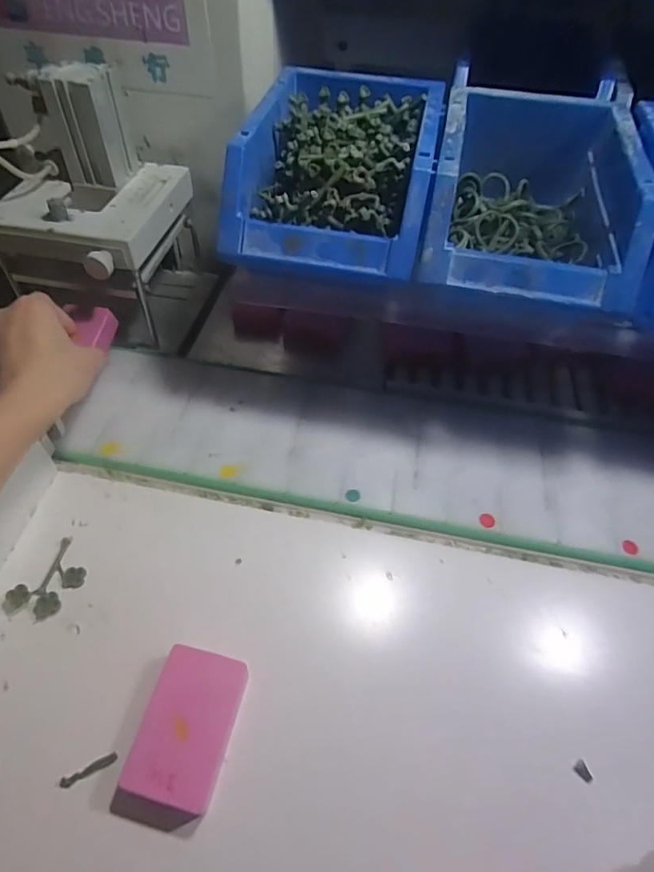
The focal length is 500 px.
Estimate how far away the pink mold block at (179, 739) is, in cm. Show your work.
Edge pixels: (210, 651), (151, 828)
True span ≈ 9.9 cm
Apparent span = √((210 - 151)² + (828 - 651)²) = 187 px
Distance = focal length × true span / apparent span = 500 × 9.9 / 187 = 26.5 cm
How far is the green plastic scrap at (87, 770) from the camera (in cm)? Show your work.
Edge pixels: (58, 786), (117, 754)
True span ≈ 3.5 cm
Apparent span = √((117 - 58)² + (786 - 754)²) = 67 px
Distance = focal length × true span / apparent span = 500 × 3.5 / 67 = 26.1 cm
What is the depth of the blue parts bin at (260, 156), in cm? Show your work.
Edge pixels: (224, 164), (429, 185)
True span ≈ 14.6 cm
Apparent span = √((429 - 224)² + (185 - 164)²) = 206 px
Distance = focal length × true span / apparent span = 500 × 14.6 / 206 = 35.4 cm
